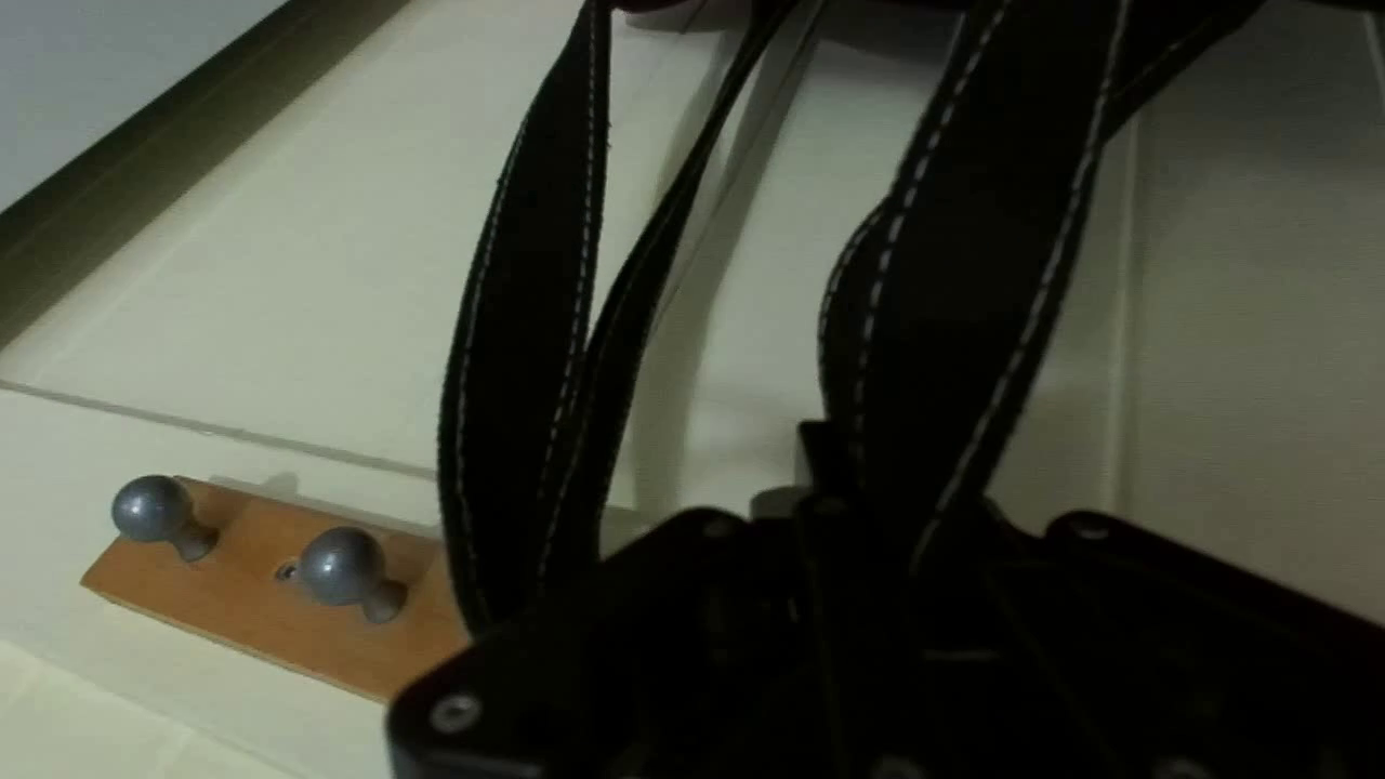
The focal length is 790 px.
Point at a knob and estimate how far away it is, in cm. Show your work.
Location: (152, 506)
Edges: (156, 541), (179, 483)
Apparent size = √((179 - 156)² + (541 - 483)²) = 62 px
Physical size ≈ 1.7 cm
Distance from the camera = focal length · physical size / apparent size = 790 · 1.7 / 62 = 21.7 cm
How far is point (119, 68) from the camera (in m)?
0.46
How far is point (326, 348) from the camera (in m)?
0.36
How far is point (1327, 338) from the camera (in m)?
0.24
